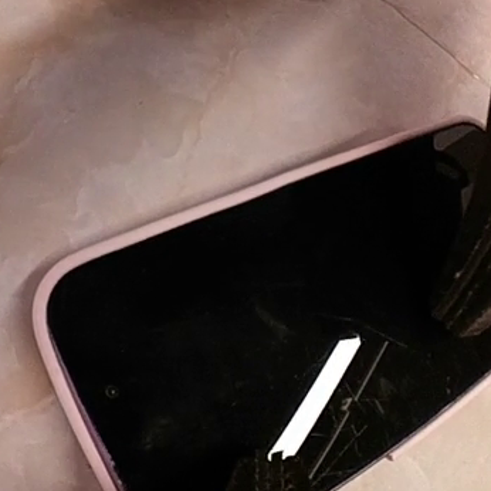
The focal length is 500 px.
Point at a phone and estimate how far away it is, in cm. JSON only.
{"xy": [189, 332], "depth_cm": 10.5}
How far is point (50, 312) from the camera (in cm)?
9.7
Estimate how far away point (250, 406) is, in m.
0.104
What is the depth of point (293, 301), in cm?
11.5
